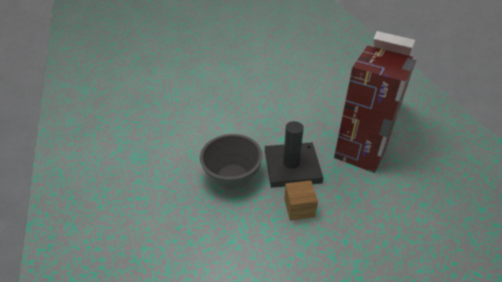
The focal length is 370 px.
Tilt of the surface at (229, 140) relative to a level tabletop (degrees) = 75
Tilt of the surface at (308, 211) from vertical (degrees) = 0
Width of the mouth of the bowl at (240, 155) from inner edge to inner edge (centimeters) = 7.7
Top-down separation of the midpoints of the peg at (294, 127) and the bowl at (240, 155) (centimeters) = 8.6
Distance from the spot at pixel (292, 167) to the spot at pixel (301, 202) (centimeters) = 7.7
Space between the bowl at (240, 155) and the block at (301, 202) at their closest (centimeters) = 4.1
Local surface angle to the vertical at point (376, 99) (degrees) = 0
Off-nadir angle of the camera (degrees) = 46
